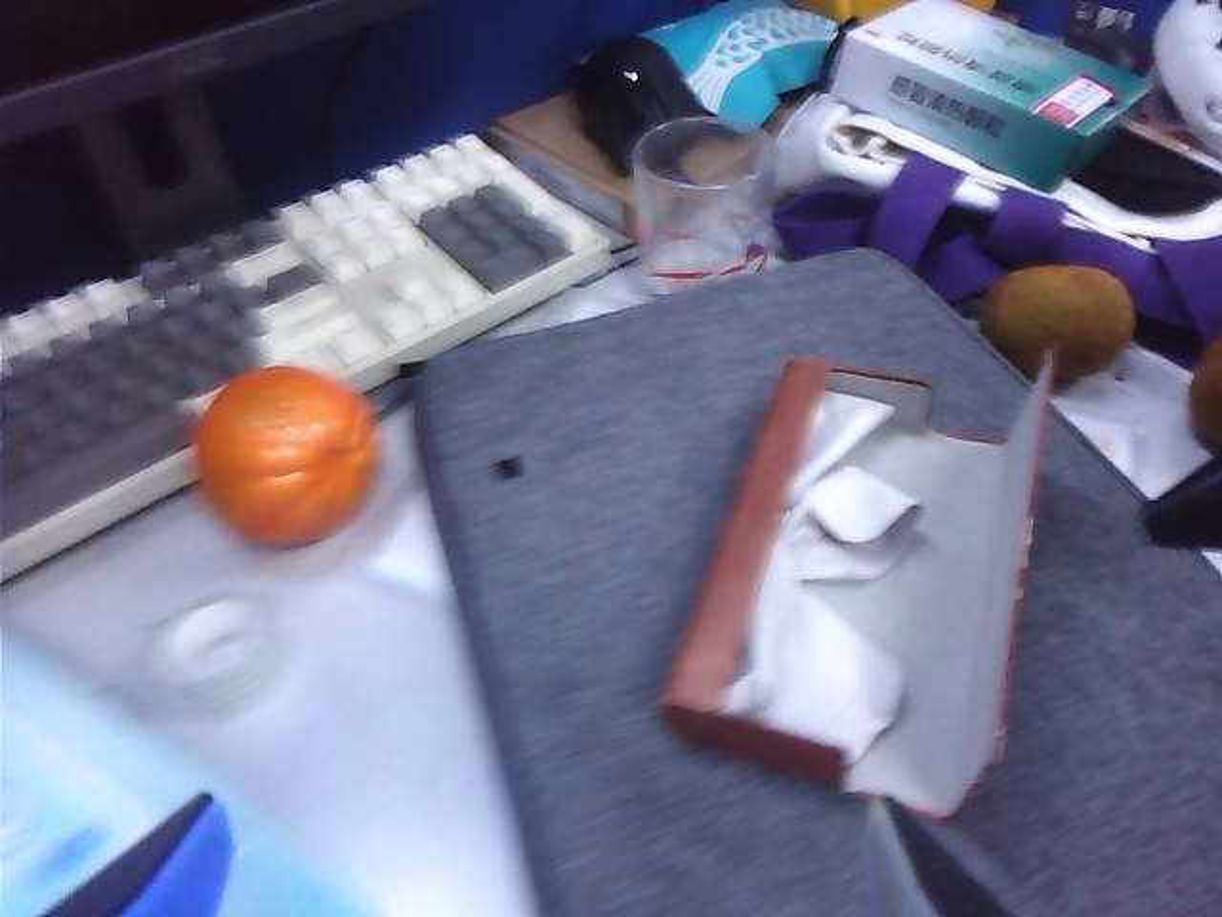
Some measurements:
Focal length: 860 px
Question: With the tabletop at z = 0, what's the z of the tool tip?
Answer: ~21.1 cm

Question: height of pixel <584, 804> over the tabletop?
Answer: ~2.7 cm

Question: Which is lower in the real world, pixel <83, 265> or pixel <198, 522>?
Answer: Pixel <198, 522>

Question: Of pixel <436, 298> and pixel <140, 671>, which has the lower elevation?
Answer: Pixel <140, 671>

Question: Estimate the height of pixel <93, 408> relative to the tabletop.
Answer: ~3.7 cm

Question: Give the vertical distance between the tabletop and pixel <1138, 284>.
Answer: ~3.2 cm

